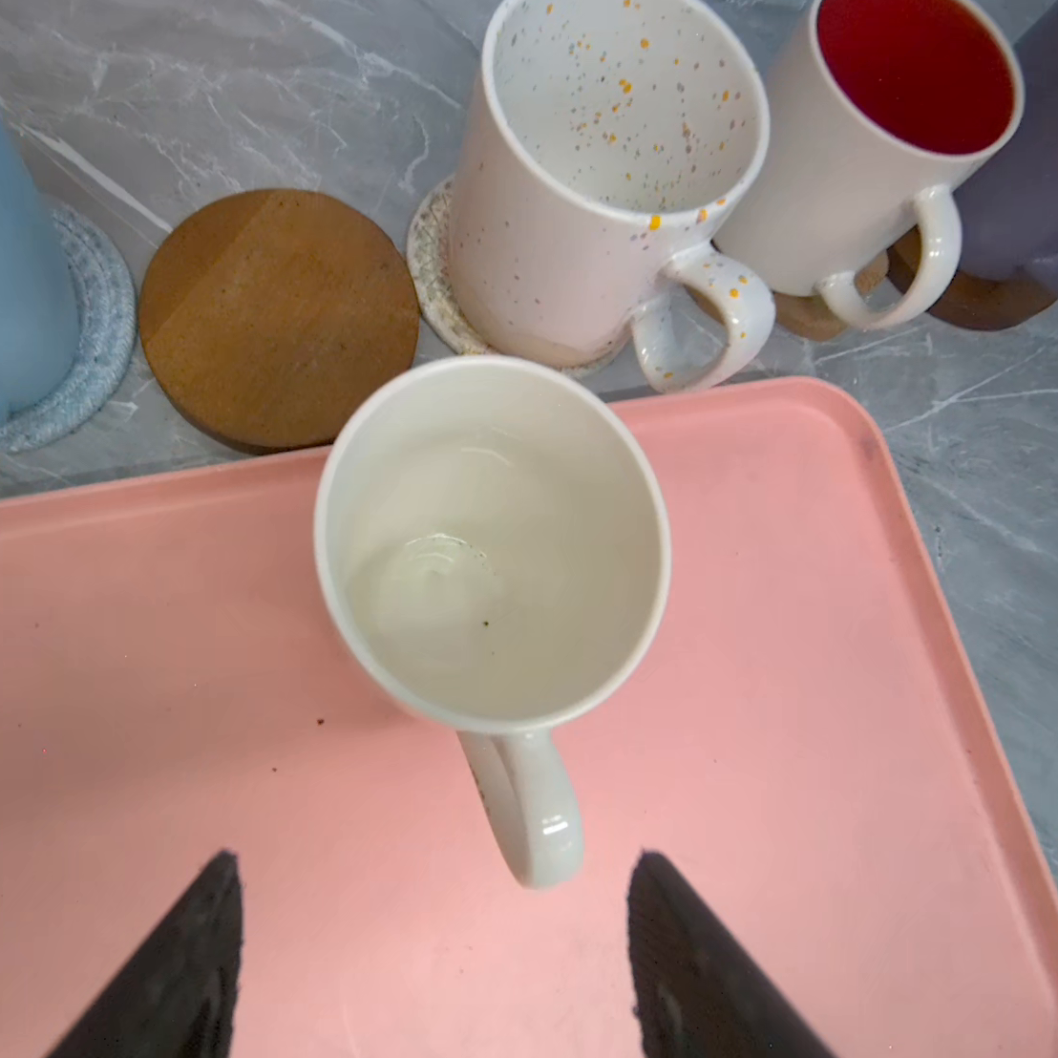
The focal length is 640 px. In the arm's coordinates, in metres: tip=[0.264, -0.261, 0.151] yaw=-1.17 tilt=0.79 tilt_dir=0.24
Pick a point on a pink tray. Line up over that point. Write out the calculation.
Pink tray: at (784, 758)
Spot straight below the gripper: (370, 811)
Gap right in the picture ≈ 0.157 m
Gap up in the picture ≈ 0.014 m
Picture right, in the arm's axes = (cos(yaw), sin(yaw)) = (cos(-1.17), sin(-1.17)) = (0.390, -0.921)
Picture up, in the arm's axes = (-sin(yaw), cos(yaw)) = (0.921, 0.390)
Move = gap right × picture right + gap up × picture up = 0.157 × (0.390, -0.921) + 0.014 × (0.921, 0.390) = (0.074, -0.139) m
New position = tip + move = (0.264, -0.261) + (0.074, -0.139) = (0.338, -0.400) m
Length of the move = √(0.074² + (-0.139)²) = 0.157 m
Lined up before the move (within 0.02 m)? 0.157 ≥ 0.02, so no
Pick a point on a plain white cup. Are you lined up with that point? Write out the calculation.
Plain white cup: at (493, 540)
Spot straight below the gripper: (370, 811)
Gap right in the picture ≈ 0.038 m
Gap up in the picture ≈ 0.083 m
Picture right, in the arm's axes = (cos(yaw), sin(yaw)) = (cos(-1.17), sin(-1.17)) = (0.390, -0.921)
Picture up, in the arm's axes = (-sin(yaw), cos(yaw)) = (0.921, 0.390)
Move = gap right × picture right + gap up × picture up = 0.038 × (0.390, -0.921) + 0.083 × (0.921, 0.390) = (0.091, -0.003) m
New position = tip + move = (0.264, -0.261) + (0.091, -0.003) = (0.355, -0.264) m
Length of the move = √(0.091² + (-0.003)²) = 0.091 m
Lined up (within 0.02 m)? 0.091 ≥ 0.02, so no
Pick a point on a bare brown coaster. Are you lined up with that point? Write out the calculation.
Bare brown coaster: at (278, 316)
Spot straight below the gripper: (370, 811)
Gap right in the picture ≈ -0.041 m
Gap up in the picture ≈ 0.172 m
Picture right, in the arm's axes = (cos(yaw), sin(yaw)) = (cos(-1.17), sin(-1.17)) = (0.390, -0.921)
Picture up, in the arm's axes = (-sin(yaw), cos(yaw)) = (0.921, 0.390)
Move = gap right × picture right + gap up × picture up = -0.041 × (0.390, -0.921) + 0.172 × (0.921, 0.390) = (0.142, 0.105) m
New position = tip + move = (0.264, -0.261) + (0.142, 0.105) = (0.406, -0.156) m
Length of the move = √(0.142² + 0.105²) = 0.177 m
Lined up (within 0.02 m)? 0.177 ≥ 0.02, so no
